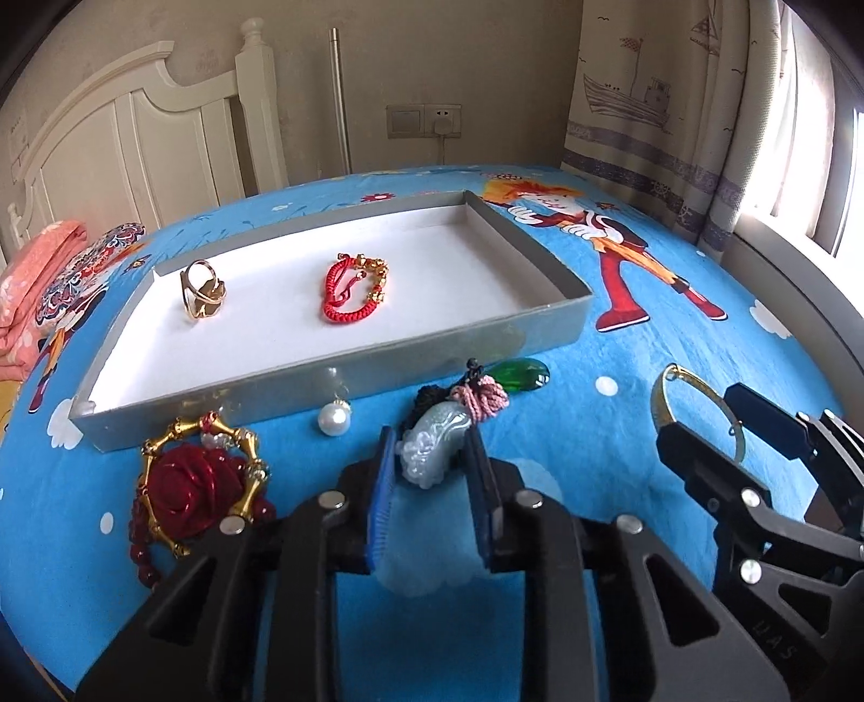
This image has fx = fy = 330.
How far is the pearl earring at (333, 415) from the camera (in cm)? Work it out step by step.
Physical span ≈ 1.5 cm
Endpoints: (325, 404), (346, 432)
Apparent span = sqrt((346 - 325)^2 + (432 - 404)^2) = 35 px
Distance = focal length * physical span / apparent span = 330 * 1.5 / 35 = 14.1 cm
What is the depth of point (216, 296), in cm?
19.7
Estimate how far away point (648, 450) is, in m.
0.125
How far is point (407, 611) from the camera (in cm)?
8.7
